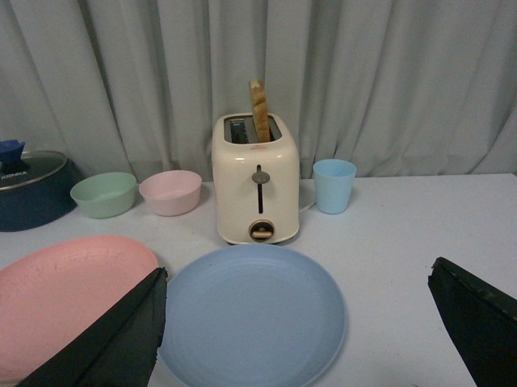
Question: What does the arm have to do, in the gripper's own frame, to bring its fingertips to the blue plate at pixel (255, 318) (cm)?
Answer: 1.2 cm to the left / 25.3 cm down / 18.7 cm forward.

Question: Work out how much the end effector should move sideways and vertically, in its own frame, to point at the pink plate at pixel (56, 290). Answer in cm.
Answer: 28.4 cm to the left / 25.8 cm down.

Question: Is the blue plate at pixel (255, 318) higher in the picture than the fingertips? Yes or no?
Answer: No.

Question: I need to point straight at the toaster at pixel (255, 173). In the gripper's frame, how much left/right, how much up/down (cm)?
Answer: 1.3 cm to the left / 11.9 cm down.

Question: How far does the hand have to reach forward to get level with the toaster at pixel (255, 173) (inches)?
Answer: ~12.4 in.

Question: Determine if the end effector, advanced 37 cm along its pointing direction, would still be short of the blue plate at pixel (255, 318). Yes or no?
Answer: No.

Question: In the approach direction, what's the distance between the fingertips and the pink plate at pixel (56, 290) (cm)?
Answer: ~23.5 cm.

